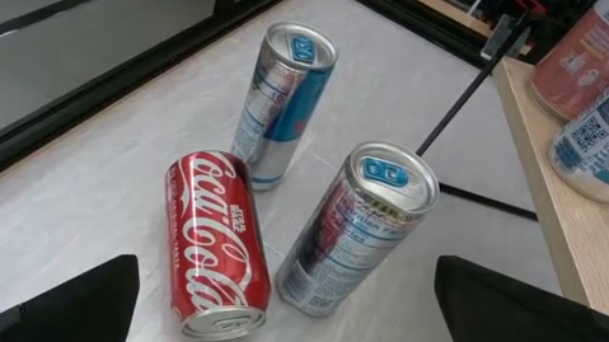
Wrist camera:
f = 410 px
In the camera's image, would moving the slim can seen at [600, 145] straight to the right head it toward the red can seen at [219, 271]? No
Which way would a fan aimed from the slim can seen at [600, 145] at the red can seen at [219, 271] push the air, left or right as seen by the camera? Left
